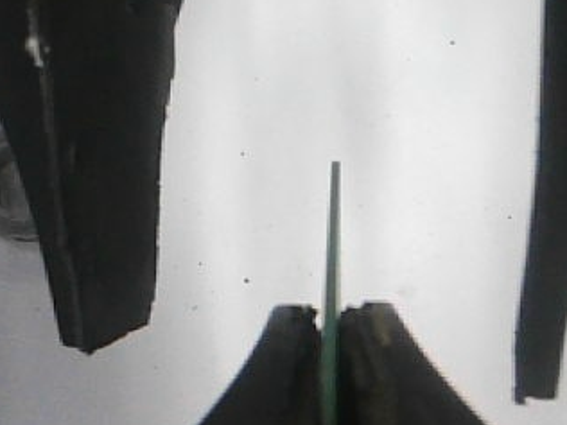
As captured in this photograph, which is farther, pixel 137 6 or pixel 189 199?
pixel 189 199

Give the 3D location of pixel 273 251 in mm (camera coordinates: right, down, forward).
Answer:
(-3, 14, 316)

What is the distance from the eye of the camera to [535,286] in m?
0.127

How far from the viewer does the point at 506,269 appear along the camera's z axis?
1.025 feet

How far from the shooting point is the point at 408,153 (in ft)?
1.069

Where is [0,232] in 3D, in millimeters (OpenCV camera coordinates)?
(-97, 7, 310)

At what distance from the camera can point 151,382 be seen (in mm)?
304

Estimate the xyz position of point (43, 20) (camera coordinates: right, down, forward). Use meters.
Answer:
(-0.037, -0.030, 0.137)

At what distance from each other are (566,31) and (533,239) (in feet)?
0.101

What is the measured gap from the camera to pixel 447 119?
33.0 centimetres

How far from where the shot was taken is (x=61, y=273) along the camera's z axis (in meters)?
0.147

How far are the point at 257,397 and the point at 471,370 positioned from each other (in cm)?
21.8

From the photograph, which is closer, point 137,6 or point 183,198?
point 137,6

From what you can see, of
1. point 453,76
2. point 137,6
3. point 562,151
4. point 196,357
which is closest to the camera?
point 562,151

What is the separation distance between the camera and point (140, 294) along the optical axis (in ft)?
0.544

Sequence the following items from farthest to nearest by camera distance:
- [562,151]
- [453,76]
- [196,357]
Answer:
[453,76] → [196,357] → [562,151]

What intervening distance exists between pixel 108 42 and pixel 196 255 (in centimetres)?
17.0

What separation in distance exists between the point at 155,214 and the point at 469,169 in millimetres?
181

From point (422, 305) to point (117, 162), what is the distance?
17.7 cm

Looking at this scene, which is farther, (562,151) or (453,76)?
(453,76)

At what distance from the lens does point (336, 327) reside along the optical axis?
0.123m

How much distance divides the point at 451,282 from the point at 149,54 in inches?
7.02

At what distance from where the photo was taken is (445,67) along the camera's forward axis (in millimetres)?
336
